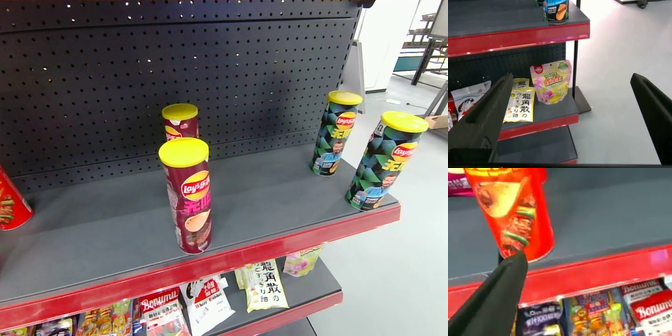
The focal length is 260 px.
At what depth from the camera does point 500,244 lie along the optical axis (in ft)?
0.945

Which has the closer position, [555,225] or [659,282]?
[555,225]

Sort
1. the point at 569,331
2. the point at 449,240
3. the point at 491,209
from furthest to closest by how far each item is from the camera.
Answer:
the point at 569,331 > the point at 449,240 > the point at 491,209

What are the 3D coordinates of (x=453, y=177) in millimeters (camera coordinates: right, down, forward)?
(-148, -104, 407)

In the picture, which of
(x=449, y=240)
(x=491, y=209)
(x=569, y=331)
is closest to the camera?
(x=491, y=209)

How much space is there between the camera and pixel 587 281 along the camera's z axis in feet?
0.932

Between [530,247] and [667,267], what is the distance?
0.513ft

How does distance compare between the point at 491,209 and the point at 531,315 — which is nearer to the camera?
the point at 491,209

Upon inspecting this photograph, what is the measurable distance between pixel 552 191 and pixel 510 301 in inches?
12.23

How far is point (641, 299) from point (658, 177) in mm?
375

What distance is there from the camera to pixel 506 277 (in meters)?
0.113

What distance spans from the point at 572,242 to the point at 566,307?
1.363 ft

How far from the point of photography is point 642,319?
0.620 meters

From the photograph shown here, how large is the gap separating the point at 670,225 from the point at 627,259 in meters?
0.076

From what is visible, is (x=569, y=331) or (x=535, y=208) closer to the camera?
(x=535, y=208)

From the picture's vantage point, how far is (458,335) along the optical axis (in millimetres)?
87

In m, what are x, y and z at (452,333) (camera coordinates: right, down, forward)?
(-0.034, 0.026, 0.087)

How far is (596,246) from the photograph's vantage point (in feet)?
0.947

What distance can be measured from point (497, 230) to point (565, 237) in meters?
0.078

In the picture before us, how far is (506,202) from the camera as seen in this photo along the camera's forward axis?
0.247 metres

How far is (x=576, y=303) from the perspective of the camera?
0.685 m

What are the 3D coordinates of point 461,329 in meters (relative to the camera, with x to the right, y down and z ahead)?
(-0.032, 0.026, 0.089)

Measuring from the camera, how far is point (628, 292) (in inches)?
27.83
